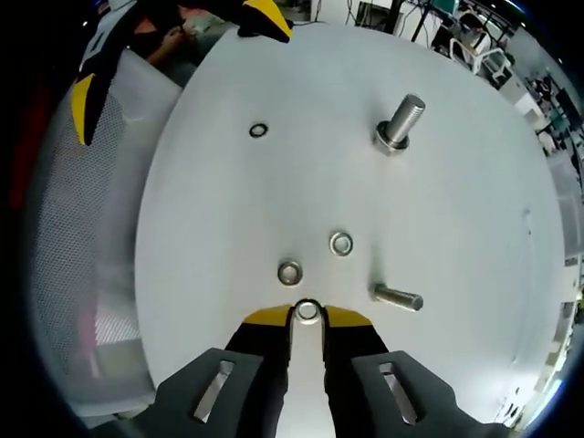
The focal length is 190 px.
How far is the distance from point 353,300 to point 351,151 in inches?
5.17

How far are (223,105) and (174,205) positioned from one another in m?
0.129

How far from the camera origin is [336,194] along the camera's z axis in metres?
0.160

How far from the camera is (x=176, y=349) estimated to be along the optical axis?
0.425 ft

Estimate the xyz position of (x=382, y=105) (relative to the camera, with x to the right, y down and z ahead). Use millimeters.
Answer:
(101, -141, 185)

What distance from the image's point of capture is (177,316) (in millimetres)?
137

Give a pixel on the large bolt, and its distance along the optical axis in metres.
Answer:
[401,122], 0.129 metres

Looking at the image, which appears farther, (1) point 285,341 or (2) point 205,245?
(2) point 205,245

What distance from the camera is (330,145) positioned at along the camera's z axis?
0.171m

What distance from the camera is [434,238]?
150 millimetres

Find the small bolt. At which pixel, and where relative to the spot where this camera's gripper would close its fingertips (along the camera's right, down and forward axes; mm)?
(398,296), offset (55, -19, -27)

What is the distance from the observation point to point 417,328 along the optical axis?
13.2 cm

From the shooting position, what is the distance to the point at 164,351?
128 mm

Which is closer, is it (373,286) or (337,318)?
(337,318)

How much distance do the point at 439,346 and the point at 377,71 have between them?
1.171 feet

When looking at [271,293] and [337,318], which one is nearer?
[337,318]

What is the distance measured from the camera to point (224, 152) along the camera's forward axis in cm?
17.1

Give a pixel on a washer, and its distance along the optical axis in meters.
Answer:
[309, 311], 0.123 meters

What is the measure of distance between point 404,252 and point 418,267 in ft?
0.068

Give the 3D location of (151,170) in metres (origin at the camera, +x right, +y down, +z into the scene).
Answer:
(-0.172, -0.062, 0.171)
